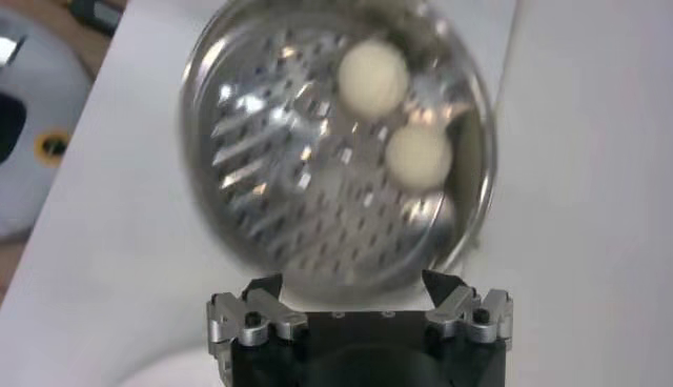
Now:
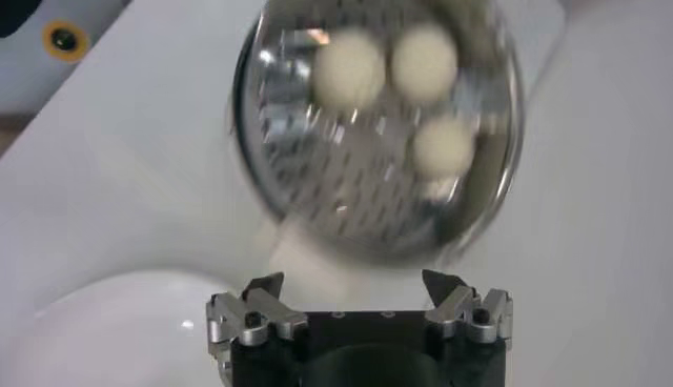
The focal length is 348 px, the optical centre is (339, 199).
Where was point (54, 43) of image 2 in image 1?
[46, 152]
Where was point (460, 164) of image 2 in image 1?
[438, 167]
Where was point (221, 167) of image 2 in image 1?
[211, 234]
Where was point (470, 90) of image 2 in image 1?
[432, 87]
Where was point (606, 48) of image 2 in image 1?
out of view
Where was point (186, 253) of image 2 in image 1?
[201, 327]
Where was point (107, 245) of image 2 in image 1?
[123, 342]
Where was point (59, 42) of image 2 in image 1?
[51, 149]
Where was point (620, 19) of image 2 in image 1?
out of view
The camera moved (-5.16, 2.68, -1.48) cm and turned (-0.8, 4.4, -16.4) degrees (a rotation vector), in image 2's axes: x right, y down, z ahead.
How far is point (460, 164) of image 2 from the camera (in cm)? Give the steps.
In image 1: (438, 167)
Lens distortion: small
With the camera's turn undone = (438, 167) rotated by (0.8, -4.4, 16.4) degrees = (416, 188)
Parallax in x = 416 − 460 = -44 px
Pixels from centre = 416 − 339 = 77 px
Depth = (focal length × move right − pixels from centre × move ahead) ÷ parallax = (348 × (-5.16) − 77 × (-1.48)) ÷ (-44) = (-1795.68 − (-113.96)) ÷ (-44) = -1681.72 ÷ (-44) = 38.2 cm
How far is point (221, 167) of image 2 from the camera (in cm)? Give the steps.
In image 1: (211, 234)
Lens distortion: small
With the camera's turn undone = (211, 234) rotated by (0.8, -4.4, 16.4) degrees = (176, 188)
Parallax in x = 176 − 221 = -45 px
Pixels from centre = 176 − 339 = -163 px
Depth = (focal length × move right − pixels from centre × move ahead) ÷ parallax = (348 × (-5.16) − (-163) × (-1.48)) ÷ (-45) = (-1795.68 − 241.24) ÷ (-45) = -2036.92 ÷ (-45) = 45.3 cm
